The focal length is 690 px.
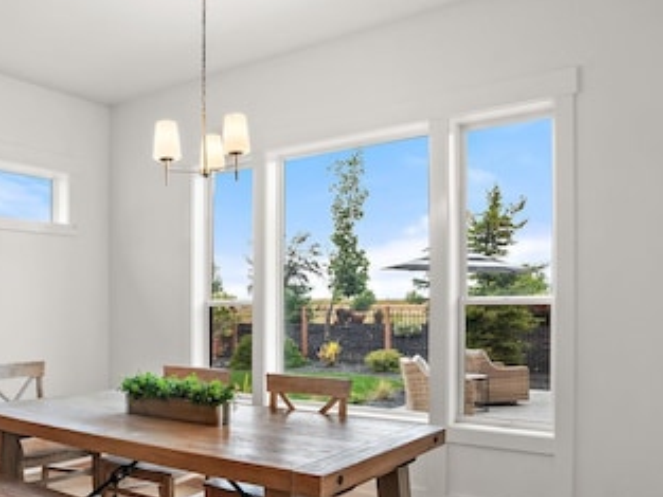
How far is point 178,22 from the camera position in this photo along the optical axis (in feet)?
13.5

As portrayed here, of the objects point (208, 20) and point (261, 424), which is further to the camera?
point (208, 20)

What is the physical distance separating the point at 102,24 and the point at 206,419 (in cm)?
252

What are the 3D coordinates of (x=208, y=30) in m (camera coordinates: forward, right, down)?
(4.25, -0.76, -1.31)

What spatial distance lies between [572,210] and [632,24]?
893 millimetres

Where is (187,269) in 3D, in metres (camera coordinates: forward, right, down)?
(5.07, -1.09, 0.16)

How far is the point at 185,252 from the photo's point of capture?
200 inches

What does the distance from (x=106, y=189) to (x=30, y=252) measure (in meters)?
0.93

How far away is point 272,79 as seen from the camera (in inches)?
186

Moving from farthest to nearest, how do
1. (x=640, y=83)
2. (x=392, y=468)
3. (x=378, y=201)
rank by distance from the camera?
(x=378, y=201), (x=640, y=83), (x=392, y=468)

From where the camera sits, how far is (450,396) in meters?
3.97

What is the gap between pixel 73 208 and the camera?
17.0ft

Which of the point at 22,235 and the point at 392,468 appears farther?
the point at 22,235

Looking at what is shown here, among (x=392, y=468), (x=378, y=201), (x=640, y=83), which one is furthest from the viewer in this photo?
(x=378, y=201)

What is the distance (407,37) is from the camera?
424 cm

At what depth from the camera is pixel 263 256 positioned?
470 cm

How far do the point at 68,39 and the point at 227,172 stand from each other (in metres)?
1.44

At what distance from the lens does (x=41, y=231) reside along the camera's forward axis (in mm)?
4928

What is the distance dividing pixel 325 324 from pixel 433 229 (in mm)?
1002

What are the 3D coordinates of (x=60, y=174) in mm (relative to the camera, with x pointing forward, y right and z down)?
(5148, -2106, -579)

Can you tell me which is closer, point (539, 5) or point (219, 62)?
point (539, 5)

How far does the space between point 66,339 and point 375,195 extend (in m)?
2.59

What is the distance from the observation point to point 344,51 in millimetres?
4457
